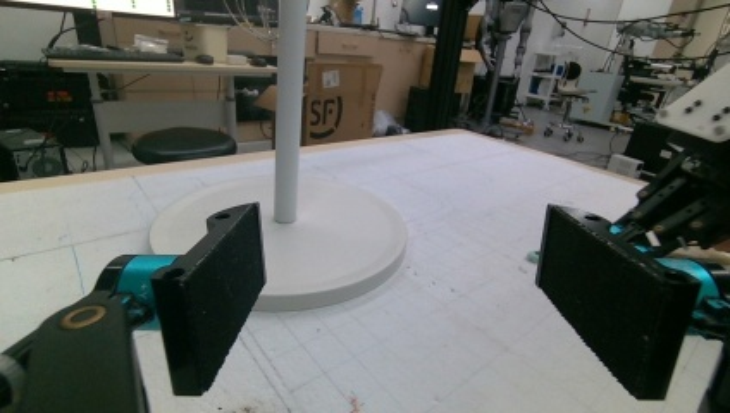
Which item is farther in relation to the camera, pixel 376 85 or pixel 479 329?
pixel 376 85

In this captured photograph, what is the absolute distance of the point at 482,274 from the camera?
11.37 inches

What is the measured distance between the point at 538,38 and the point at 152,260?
231.63 inches

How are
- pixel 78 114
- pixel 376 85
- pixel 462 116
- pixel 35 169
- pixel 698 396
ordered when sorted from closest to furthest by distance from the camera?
pixel 698 396 → pixel 35 169 → pixel 376 85 → pixel 78 114 → pixel 462 116

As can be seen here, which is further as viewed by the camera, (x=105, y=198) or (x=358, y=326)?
(x=105, y=198)

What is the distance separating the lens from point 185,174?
1.371 feet

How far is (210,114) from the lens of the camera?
1.904m

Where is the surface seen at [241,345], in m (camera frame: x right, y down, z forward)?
(-0.067, 0.077, 0.203)

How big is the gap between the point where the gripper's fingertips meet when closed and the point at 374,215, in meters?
0.229

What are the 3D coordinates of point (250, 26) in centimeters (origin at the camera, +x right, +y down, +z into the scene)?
(-55.2, -86.8, 180.7)

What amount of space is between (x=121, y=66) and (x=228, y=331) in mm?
1577

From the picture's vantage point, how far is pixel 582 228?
0.275 feet

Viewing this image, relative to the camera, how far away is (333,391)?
183 mm

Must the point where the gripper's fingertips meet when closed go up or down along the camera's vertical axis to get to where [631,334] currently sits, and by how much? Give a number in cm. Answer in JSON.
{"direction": "down", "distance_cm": 1.8}

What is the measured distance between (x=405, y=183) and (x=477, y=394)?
0.297 meters

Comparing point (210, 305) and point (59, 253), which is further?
point (59, 253)

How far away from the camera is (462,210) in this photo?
398 mm

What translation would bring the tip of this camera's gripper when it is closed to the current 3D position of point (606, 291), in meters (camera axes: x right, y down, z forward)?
(0.039, 0.011, -0.037)

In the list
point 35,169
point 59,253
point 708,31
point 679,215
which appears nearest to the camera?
point 59,253

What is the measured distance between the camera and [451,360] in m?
0.208

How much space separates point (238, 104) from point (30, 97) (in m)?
1.279

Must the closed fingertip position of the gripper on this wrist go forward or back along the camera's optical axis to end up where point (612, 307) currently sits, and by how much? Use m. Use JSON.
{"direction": "back", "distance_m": 0.038}

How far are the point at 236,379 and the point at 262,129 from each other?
271.9 centimetres

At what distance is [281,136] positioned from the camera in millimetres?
284

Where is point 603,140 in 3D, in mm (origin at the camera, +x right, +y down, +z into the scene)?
(2431, -655, 3758)

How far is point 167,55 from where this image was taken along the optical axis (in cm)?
153.7

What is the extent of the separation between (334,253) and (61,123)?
2.696 m
